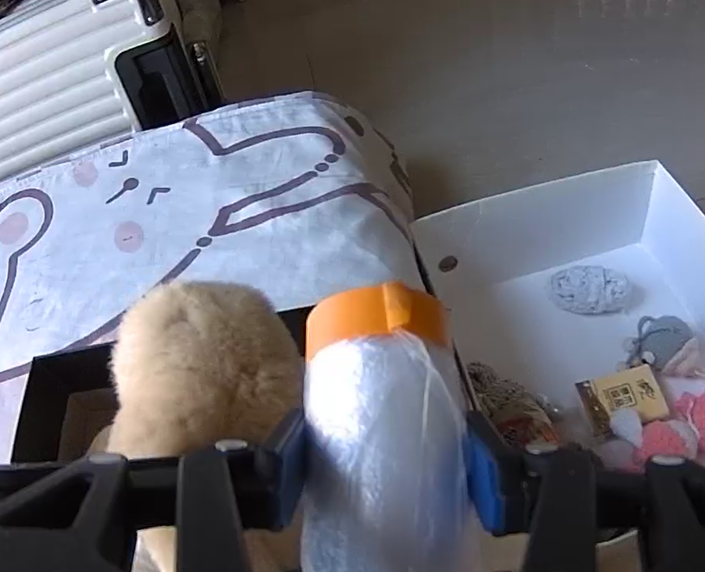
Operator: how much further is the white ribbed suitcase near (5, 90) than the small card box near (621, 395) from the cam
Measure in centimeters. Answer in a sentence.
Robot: Relative to the small card box near (621, 395), the white ribbed suitcase near (5, 90) is further back by 7.0 centimetres.
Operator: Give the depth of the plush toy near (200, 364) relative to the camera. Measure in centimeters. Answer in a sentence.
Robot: The plush toy near (200, 364) has a depth from the camera of 21.8 centimetres.
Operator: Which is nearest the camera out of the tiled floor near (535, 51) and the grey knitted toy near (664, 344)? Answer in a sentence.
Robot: Comparing the tiled floor near (535, 51) with the grey knitted toy near (664, 344), the nearer to the camera is the grey knitted toy.
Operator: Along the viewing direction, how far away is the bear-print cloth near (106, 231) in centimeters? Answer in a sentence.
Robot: The range from the camera to the bear-print cloth near (106, 231) is 50.9 centimetres.
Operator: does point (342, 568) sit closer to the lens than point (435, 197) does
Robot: Yes
